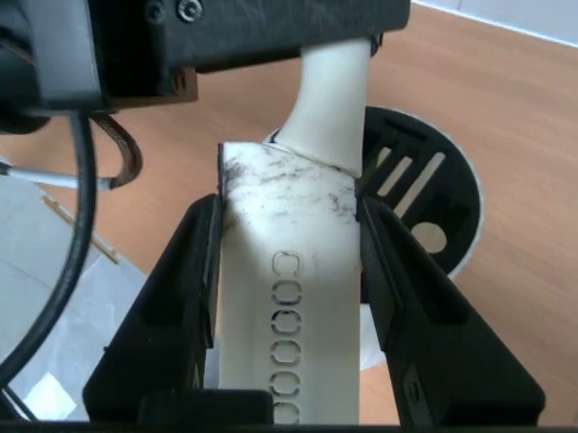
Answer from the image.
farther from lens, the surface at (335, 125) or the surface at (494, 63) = the surface at (494, 63)
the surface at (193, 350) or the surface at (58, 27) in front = the surface at (193, 350)
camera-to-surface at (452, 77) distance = 55.7 cm
